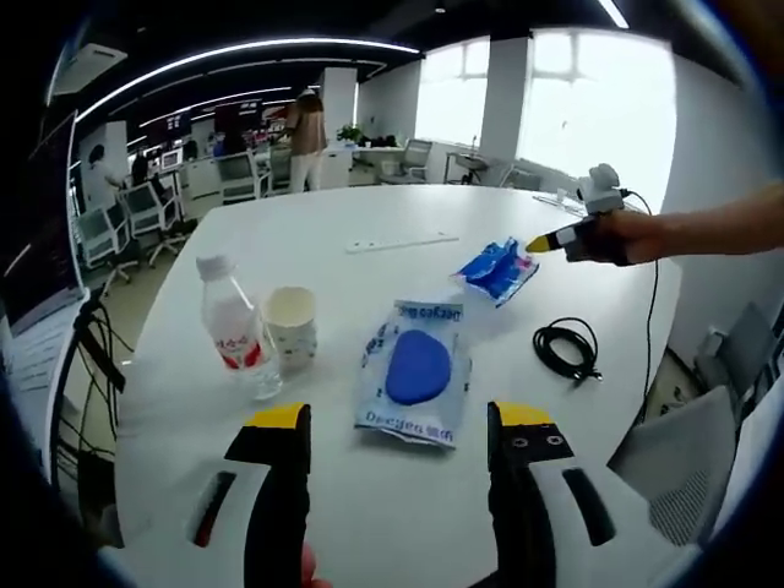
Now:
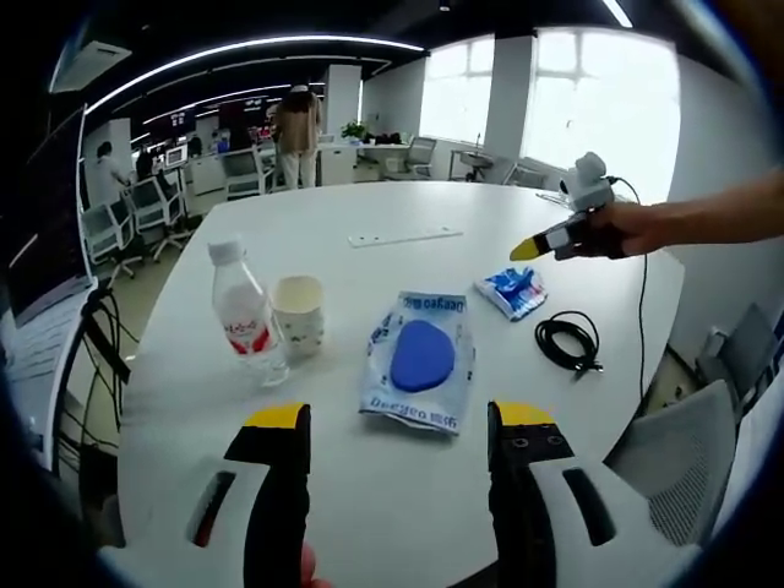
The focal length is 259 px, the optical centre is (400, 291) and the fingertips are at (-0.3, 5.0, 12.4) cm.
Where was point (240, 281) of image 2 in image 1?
[230, 296]
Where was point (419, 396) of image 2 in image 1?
[415, 410]
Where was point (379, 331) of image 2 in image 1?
[374, 342]
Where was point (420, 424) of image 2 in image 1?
[417, 439]
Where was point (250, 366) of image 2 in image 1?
[243, 380]
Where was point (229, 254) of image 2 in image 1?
[218, 269]
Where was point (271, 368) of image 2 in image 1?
[264, 381]
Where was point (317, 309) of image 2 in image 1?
[310, 321]
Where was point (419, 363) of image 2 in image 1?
[415, 375]
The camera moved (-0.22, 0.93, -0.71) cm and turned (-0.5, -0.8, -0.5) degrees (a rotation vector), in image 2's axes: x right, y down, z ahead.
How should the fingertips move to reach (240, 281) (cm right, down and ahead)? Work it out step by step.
Same point in image 1: (230, 296)
Lens distortion: too large to triangulate
Depth ≈ 18.6 cm
Right of the camera ≈ -13.3 cm
Down from the camera ≈ -0.9 cm
From the fingertips = (right, down, depth) - fingertips = (-13.3, -0.9, 18.6) - (-0.3, 5.0, 12.4) = (-13.0, -5.9, 6.2) cm
If I closed now, would that point be between the fingertips? no
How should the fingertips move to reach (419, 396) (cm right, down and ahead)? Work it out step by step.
Same point in image 1: (415, 410)
Lens distortion: too large to triangulate
Depth ≈ 25.9 cm
Right of the camera ≈ 2.1 cm
Down from the camera ≈ 11.1 cm
From the fingertips = (right, down, depth) - fingertips = (2.1, 11.1, 25.9) - (-0.3, 5.0, 12.4) = (2.4, 6.1, 13.5) cm
If I closed now, would that point be between the fingertips? no
